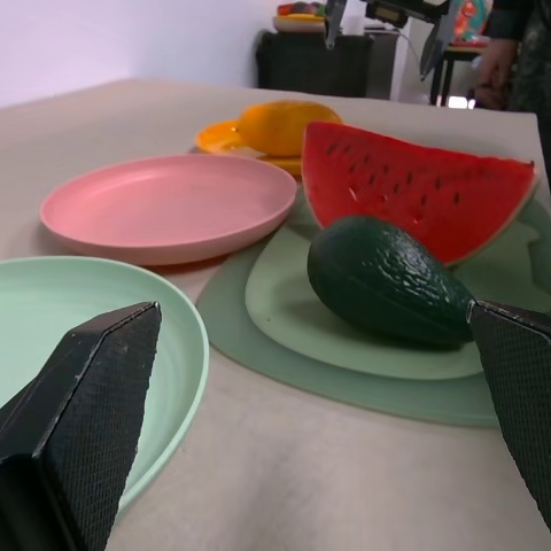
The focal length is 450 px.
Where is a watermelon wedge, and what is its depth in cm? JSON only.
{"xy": [454, 200], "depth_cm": 25.4}
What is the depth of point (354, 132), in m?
0.292
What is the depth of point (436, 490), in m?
0.165
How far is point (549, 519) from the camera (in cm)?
7.3
